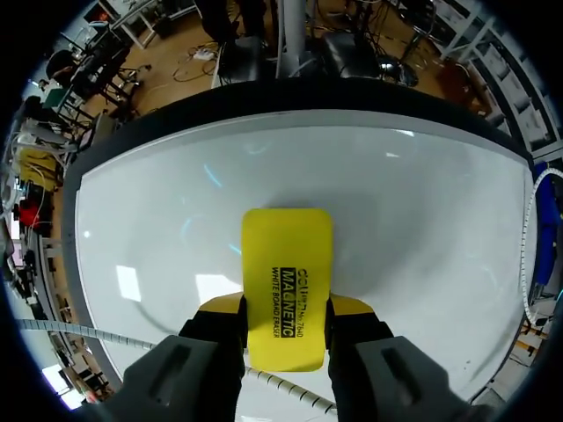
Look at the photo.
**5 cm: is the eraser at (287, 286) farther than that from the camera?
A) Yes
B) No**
A

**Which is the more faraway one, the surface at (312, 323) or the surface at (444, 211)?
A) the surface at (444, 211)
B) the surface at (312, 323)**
A

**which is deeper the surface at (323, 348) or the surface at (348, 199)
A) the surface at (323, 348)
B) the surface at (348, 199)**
B

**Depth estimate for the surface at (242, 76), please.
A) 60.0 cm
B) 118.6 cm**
A

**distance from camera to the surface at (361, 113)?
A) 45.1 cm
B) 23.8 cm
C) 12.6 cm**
C

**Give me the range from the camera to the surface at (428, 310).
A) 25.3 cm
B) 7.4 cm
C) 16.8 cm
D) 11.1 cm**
D

